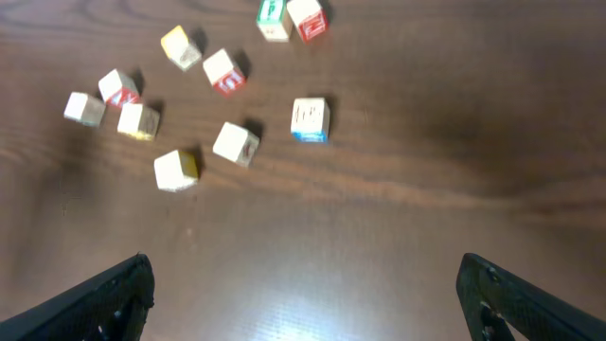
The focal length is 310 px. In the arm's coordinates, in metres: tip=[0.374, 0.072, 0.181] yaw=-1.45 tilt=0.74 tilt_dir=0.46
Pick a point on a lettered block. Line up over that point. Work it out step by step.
Lettered block: pixel (310, 123)
Spot straight below the gripper: (363, 263)
Gap right in the image ≈ -0.039 m
Gap up in the image ≈ 0.122 m
Image right, in the arm's axes = (cos(yaw), sin(yaw)) = (cos(-1.45), sin(-1.45)) = (0.121, -0.993)
Image up, in the arm's axes = (-sin(yaw), cos(yaw)) = (0.993, 0.121)
Move = gap right × image right + gap up × image up = -0.039 × (0.121, -0.993) + 0.122 × (0.993, 0.121) = (0.116, 0.053) m
Goal = tip + move = (0.374, 0.072) + (0.116, 0.053) = (0.490, 0.125) m
Length of the move = √(0.116² + 0.053²) = 0.128 m
Lined up before moving (within 0.02 m)? 0.128 ≥ 0.02, so no
